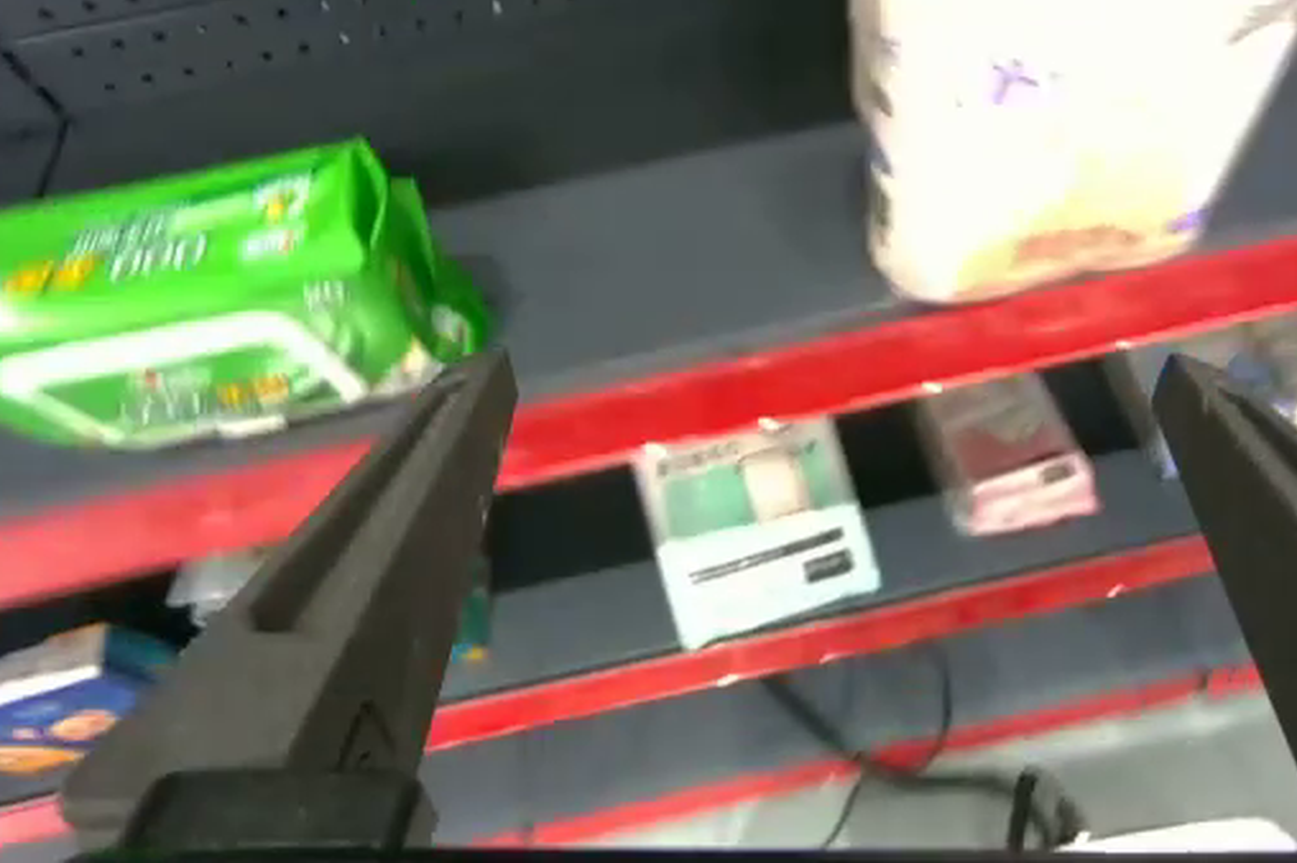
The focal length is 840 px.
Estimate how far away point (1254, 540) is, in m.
0.105
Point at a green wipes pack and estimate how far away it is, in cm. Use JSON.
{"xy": [208, 302], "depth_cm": 30.3}
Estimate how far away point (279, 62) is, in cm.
52.2
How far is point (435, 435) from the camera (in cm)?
10.9
